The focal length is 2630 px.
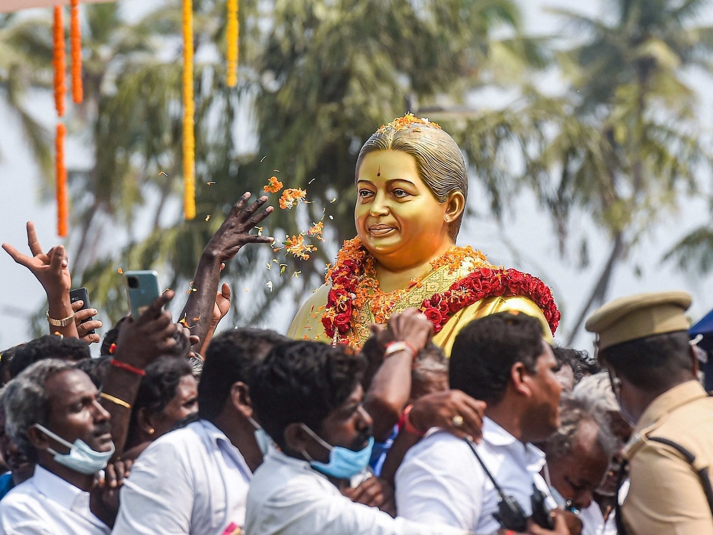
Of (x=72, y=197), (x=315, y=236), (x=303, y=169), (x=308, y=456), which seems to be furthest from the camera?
(x=72, y=197)

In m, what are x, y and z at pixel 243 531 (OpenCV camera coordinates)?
(-0.35, 0.82, 8.20)

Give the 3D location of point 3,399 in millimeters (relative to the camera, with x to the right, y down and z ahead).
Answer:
(-1279, 476, 9517)

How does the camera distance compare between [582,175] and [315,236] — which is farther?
[582,175]

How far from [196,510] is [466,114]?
2136 centimetres

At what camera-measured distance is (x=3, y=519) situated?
29.4ft

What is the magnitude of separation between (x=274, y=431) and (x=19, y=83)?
6594cm

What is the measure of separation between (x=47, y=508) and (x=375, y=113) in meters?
28.4

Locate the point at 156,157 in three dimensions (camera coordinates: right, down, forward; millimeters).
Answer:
(-3085, -1691, 40578)

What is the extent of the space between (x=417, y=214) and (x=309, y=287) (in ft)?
67.5

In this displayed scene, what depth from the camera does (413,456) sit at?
796 cm

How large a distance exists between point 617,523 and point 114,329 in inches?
160

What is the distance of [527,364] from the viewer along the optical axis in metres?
8.21

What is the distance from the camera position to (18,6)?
20689mm

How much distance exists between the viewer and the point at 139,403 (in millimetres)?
9832

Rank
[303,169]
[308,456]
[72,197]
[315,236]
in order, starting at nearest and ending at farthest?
[308,456]
[315,236]
[303,169]
[72,197]

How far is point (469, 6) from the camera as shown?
1847 inches

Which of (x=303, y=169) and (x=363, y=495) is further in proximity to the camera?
(x=303, y=169)

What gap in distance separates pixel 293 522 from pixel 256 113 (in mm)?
31535

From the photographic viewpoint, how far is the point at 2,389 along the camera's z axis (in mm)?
9930

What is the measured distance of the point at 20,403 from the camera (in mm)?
9236

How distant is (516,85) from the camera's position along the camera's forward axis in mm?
60146

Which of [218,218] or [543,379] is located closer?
[543,379]
